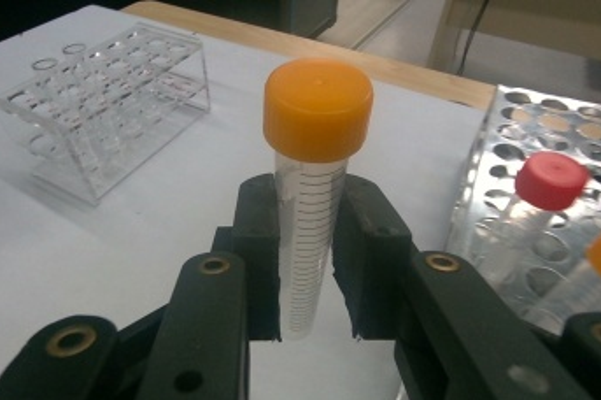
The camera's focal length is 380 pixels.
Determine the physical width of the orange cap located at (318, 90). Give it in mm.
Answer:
17 mm.
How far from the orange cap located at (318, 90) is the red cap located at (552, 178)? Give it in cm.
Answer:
10.9 cm.
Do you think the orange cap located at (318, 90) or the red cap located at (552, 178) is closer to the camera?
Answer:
The orange cap.
